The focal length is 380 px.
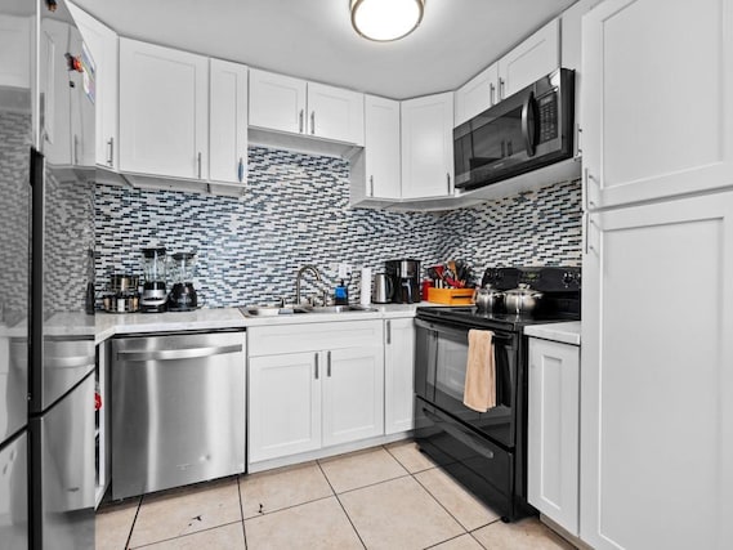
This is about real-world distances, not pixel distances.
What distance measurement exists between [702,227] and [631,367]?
486 millimetres

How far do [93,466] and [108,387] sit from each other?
24.9 inches

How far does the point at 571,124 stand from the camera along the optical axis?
5.99 feet

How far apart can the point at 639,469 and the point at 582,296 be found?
591 millimetres

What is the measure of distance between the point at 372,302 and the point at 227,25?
205 cm

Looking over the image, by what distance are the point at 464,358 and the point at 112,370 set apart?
1754 millimetres

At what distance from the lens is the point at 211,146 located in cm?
222

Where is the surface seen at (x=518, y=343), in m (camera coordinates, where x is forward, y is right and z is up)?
(1.70, 0.67, -0.30)

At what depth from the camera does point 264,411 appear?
6.85 feet

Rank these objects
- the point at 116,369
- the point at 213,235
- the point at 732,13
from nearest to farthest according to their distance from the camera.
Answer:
the point at 732,13 < the point at 116,369 < the point at 213,235

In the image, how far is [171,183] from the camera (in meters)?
2.28

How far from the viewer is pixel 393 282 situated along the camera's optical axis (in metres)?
2.97

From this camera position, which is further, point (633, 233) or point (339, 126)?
point (339, 126)

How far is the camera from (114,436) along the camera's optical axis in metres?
1.75

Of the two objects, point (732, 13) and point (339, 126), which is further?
point (339, 126)

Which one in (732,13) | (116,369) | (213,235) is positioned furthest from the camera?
(213,235)

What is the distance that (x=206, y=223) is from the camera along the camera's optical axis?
2.52m

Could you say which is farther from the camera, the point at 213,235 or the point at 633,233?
the point at 213,235

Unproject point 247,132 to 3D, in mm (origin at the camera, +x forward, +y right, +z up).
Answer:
(2475, -795, 953)

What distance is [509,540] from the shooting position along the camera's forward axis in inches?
63.6

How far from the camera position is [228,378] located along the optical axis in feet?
6.46

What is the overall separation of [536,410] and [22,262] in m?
1.80

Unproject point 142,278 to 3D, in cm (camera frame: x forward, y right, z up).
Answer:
(234, -144, -3)
